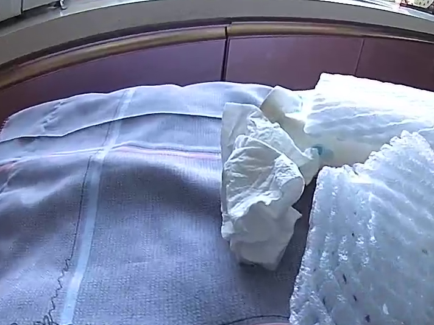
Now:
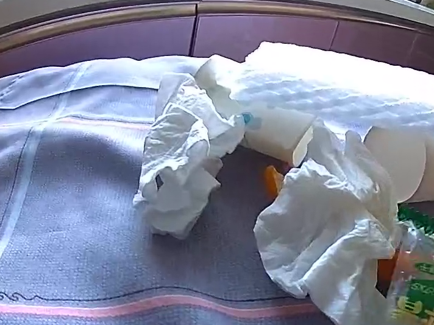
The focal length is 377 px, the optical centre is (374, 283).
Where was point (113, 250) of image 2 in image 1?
[203, 281]
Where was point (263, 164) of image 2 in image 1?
hidden
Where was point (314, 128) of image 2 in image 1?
hidden
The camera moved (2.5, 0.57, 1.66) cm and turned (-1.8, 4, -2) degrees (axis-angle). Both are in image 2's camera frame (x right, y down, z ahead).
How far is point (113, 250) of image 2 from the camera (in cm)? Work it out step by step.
Same point in image 1: (203, 281)
Lens distortion: too large to triangulate
Estimated depth ≈ 13.1 cm
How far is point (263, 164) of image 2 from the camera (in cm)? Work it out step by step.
Same point in image 1: hidden, so can't triangulate
Estimated depth ≈ 20.0 cm
